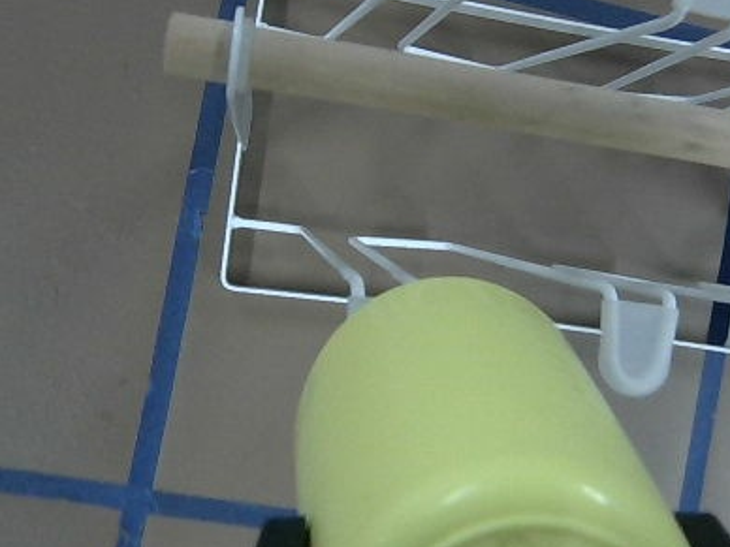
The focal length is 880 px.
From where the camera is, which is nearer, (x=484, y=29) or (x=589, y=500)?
(x=589, y=500)

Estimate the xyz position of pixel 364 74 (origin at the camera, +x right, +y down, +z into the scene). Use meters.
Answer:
(0.000, -0.043, 0.188)

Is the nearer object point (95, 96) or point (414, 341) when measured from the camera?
point (414, 341)

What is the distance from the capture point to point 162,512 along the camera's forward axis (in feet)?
1.200

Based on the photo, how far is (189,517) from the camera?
367mm

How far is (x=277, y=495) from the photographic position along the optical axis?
1.213ft

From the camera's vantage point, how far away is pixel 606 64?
0.372 meters

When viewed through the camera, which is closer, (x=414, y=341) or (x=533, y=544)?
(x=533, y=544)

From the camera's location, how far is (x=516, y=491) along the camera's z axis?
4.65 inches

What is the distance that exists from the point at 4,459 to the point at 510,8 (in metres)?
0.276

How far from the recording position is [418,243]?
36.6 centimetres

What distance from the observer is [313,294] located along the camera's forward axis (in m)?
0.365

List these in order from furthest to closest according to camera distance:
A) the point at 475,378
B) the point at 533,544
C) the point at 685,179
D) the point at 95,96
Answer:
the point at 685,179, the point at 95,96, the point at 475,378, the point at 533,544

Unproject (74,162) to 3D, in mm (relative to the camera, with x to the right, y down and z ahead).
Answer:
(-115, -44, 354)

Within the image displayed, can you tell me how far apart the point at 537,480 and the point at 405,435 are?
0.024m

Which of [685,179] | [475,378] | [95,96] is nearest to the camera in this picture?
[475,378]

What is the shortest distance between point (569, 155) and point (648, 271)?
63mm

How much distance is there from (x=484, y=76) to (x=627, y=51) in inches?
8.19

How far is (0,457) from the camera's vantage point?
0.358 m

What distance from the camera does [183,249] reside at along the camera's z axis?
0.359 metres

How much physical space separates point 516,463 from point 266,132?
25.9cm

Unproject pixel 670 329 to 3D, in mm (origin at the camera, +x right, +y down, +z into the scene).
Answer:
(78, 15, 220)

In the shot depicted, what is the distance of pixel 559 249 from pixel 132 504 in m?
0.206
